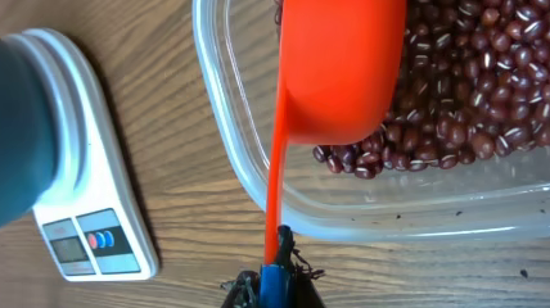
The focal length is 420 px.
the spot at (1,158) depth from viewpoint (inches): 11
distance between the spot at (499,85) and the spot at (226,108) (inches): 4
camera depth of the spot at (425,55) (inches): 6
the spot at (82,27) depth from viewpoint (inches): 13
